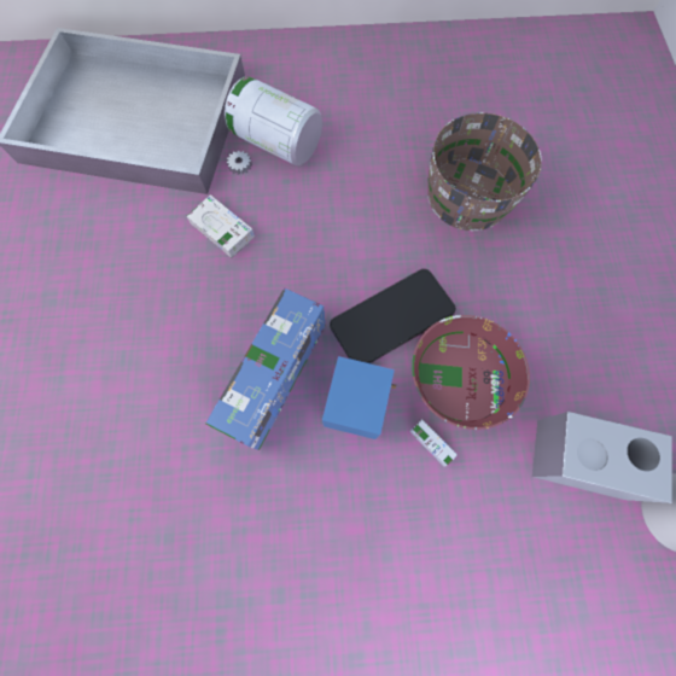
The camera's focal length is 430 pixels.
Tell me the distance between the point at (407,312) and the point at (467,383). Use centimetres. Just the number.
10.9
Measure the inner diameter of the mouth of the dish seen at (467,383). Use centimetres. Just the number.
12.4
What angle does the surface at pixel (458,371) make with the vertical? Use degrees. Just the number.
90
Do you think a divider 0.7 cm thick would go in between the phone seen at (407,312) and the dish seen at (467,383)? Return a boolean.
true
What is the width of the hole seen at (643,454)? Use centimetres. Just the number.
3.1
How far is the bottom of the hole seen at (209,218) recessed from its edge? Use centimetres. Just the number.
0.4
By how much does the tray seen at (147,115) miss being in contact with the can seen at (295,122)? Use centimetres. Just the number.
1.0
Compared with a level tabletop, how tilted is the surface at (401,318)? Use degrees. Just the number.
0
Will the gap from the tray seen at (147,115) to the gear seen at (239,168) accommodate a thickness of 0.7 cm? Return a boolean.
true
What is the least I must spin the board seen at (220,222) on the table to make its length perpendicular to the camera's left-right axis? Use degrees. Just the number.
49
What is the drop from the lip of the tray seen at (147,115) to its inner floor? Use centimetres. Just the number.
3.3
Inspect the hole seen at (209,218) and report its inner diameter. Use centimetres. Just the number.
2.1
